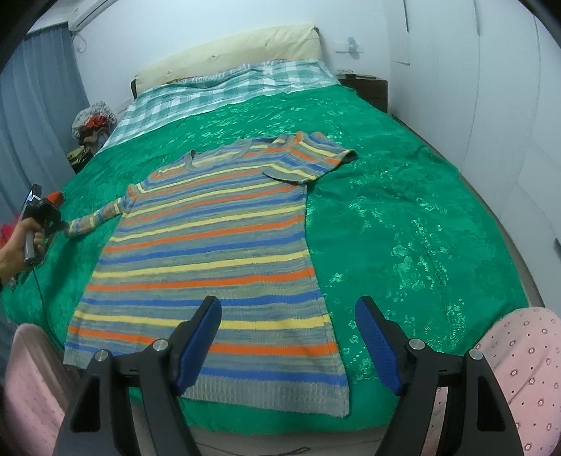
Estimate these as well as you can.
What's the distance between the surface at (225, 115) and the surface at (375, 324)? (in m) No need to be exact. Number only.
0.97
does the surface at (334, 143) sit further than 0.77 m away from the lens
No.
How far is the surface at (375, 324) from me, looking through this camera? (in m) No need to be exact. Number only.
0.08
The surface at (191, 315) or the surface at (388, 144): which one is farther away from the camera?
surface at (388, 144)
